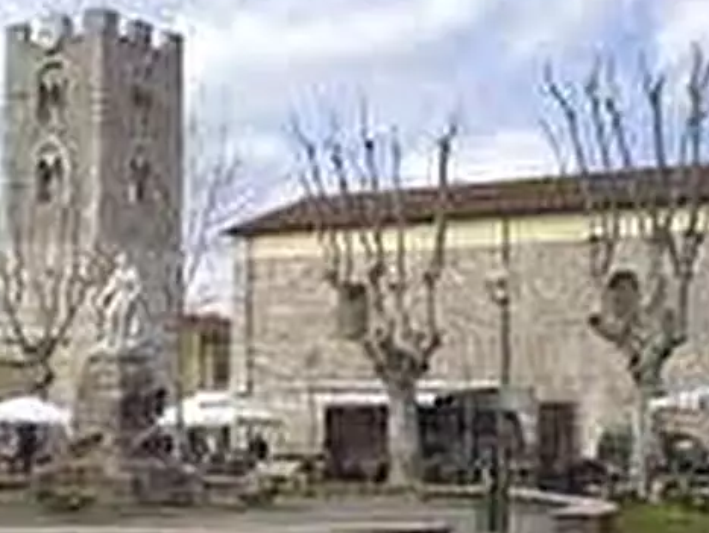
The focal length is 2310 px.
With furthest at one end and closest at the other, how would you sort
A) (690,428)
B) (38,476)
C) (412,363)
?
(690,428) → (412,363) → (38,476)

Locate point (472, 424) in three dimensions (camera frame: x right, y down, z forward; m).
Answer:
(3.35, 4.47, 65.23)

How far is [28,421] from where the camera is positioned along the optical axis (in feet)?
167

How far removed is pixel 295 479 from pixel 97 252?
27132 mm

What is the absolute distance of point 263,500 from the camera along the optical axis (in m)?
39.3

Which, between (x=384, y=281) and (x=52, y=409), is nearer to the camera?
(x=52, y=409)

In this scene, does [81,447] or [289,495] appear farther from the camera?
[289,495]

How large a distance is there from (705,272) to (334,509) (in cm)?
3367

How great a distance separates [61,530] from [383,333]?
31707mm

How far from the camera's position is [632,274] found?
69465mm

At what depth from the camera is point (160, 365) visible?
43.8 m

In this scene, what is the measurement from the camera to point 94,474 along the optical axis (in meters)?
35.9

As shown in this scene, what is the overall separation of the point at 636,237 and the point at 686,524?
1319 inches

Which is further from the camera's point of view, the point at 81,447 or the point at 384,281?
the point at 384,281

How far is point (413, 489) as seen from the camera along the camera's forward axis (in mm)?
47481

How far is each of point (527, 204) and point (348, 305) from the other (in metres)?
10.7

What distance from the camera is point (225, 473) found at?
162 feet

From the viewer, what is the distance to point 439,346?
7185 centimetres

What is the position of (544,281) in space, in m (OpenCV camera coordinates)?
(6.10, 0.49, 74.19)

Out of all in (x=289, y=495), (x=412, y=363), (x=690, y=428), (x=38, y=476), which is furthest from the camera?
(x=690, y=428)

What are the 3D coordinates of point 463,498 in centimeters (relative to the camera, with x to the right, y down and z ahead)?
(209, 444, 4399)

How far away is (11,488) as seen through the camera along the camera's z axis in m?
39.3

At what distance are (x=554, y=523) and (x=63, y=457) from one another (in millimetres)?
9629
